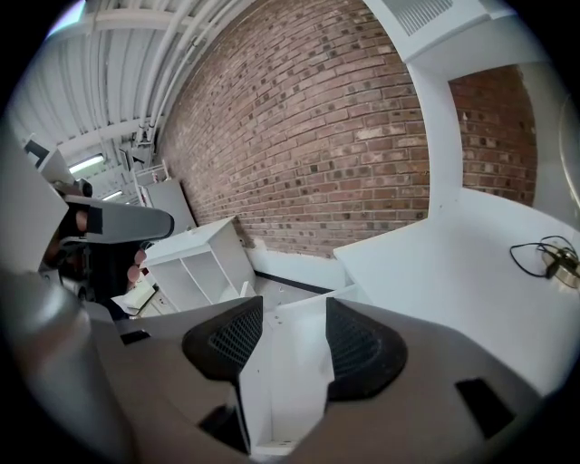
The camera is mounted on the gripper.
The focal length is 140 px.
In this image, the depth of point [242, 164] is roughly 0.97m.
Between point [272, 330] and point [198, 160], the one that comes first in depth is point [272, 330].
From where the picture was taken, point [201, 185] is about 1.44m away.
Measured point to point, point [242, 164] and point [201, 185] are 0.85m apart.
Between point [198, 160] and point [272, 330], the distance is 1.72m.
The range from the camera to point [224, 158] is 1.04m.
